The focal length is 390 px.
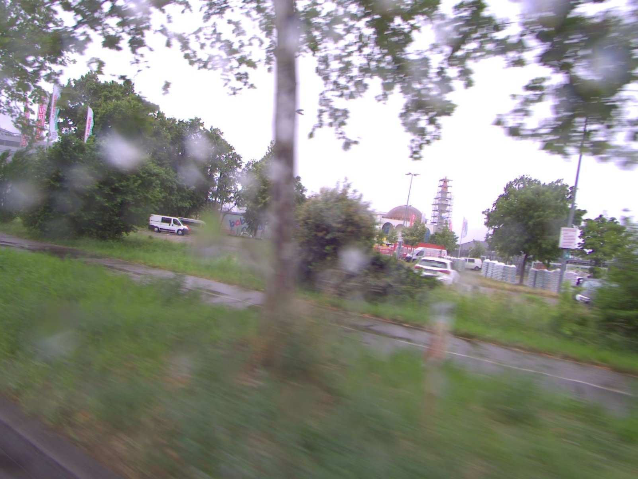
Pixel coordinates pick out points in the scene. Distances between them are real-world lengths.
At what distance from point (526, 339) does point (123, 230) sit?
18.8 m

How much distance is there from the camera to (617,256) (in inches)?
369

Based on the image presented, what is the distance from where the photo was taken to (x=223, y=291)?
1031cm

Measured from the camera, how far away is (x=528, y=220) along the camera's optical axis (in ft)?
90.9

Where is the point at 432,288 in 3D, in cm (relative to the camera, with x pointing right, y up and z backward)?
(343, -144, -1207)

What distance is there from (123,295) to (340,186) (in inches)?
352

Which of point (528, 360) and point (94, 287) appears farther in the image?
point (528, 360)

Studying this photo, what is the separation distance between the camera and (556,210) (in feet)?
87.8

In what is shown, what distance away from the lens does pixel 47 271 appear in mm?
5717

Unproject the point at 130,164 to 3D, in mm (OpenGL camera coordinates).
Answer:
(-9134, 3510, -18810)

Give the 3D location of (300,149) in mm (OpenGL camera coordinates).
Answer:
(-178, 801, -3665)

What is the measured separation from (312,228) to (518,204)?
809 inches

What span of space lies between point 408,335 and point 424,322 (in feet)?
4.25

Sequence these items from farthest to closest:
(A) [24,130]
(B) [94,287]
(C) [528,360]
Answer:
(A) [24,130], (C) [528,360], (B) [94,287]

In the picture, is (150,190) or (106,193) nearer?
(106,193)

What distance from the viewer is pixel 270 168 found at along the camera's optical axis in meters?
22.6

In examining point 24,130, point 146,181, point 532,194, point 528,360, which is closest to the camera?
point 528,360

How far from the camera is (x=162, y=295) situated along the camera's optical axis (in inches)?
264

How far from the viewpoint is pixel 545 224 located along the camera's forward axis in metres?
28.0

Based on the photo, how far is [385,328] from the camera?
27.4 ft

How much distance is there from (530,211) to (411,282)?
65.8ft

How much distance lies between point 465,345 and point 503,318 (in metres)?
2.31

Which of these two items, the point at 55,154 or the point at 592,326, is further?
the point at 55,154
